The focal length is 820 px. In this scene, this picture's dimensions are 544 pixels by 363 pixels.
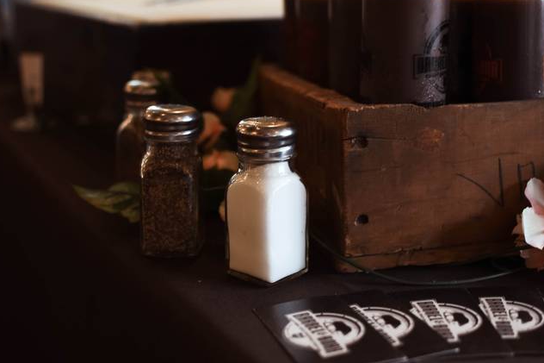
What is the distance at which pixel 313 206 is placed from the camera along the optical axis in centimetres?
92

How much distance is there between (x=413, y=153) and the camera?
81cm

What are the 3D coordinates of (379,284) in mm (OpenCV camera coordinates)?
(105, 101, 802)

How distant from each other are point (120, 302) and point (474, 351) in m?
0.39

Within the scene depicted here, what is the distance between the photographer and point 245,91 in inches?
43.0

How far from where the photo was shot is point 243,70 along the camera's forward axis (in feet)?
4.42

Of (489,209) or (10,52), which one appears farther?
(10,52)

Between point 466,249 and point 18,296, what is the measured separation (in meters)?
0.76

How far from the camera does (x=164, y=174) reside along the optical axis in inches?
33.0

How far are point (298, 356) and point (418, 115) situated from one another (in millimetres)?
284

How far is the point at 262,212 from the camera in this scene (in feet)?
2.49

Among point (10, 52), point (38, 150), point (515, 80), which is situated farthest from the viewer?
point (10, 52)

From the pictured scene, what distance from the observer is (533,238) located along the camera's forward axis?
0.78 metres

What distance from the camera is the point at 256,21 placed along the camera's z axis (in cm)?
133

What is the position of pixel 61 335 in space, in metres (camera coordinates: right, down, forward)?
(-0.27, 0.20, 1.06)

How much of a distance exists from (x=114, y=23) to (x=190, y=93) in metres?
0.17

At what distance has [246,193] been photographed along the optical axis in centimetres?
76

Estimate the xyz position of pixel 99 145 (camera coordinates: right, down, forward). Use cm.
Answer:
(-30, -6, 143)

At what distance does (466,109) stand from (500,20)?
9 centimetres

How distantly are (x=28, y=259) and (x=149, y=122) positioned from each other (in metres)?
0.50

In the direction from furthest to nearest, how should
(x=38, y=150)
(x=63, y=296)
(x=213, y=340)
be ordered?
1. (x=38, y=150)
2. (x=63, y=296)
3. (x=213, y=340)

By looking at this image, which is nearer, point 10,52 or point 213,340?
point 213,340

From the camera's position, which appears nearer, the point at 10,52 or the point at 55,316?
the point at 55,316
